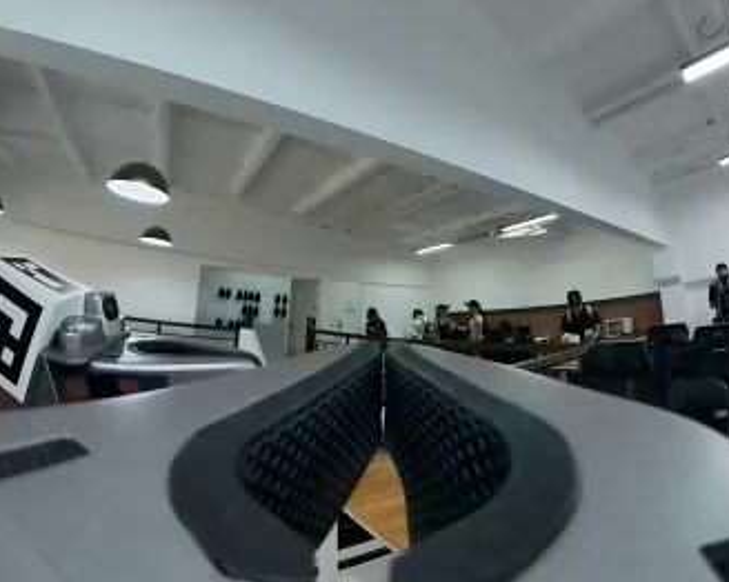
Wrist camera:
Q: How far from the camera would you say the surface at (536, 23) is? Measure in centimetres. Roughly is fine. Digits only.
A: 207
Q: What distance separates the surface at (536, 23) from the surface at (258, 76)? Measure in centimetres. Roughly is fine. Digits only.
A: 259
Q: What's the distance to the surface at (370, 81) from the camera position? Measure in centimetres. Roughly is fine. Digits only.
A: 147
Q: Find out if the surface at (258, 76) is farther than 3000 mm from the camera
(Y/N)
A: N.
